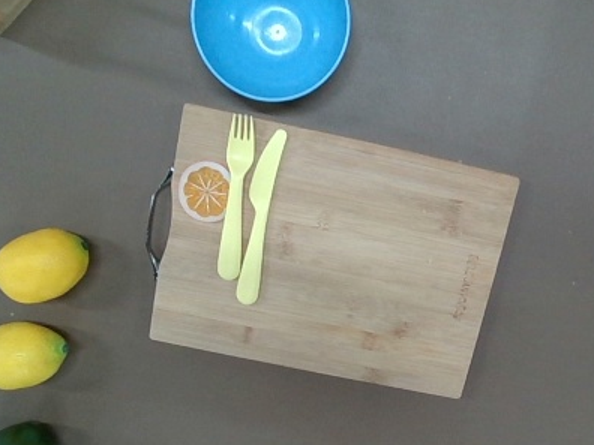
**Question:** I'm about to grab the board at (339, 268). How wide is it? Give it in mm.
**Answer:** 325 millimetres

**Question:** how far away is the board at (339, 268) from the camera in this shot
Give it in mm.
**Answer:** 579 millimetres

